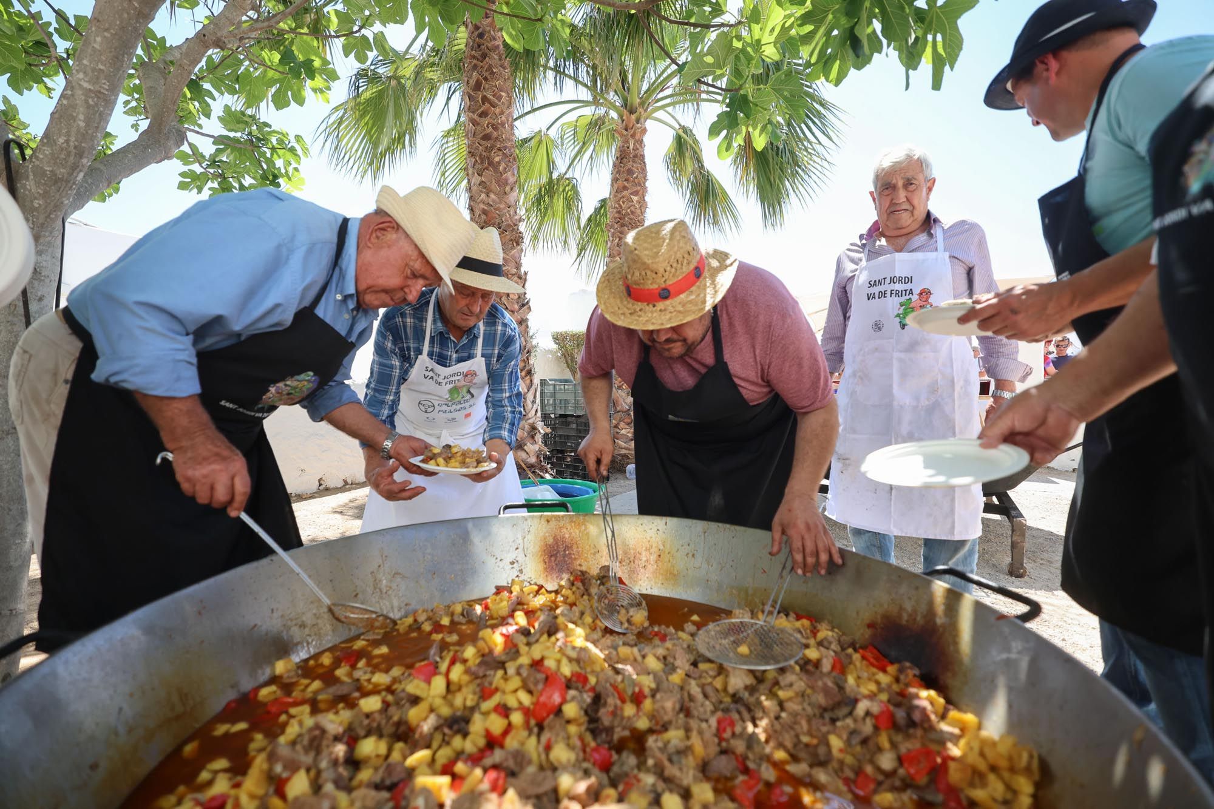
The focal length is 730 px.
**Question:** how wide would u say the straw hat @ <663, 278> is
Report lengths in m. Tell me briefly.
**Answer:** Around 0.27m, I'd say.

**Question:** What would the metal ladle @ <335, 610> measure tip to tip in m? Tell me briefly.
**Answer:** I'd guess 0.53m.

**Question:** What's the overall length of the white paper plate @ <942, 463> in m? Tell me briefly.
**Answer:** Estimated 0.23m.

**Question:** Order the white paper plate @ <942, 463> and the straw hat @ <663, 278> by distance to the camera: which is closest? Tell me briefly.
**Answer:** The white paper plate is in front.

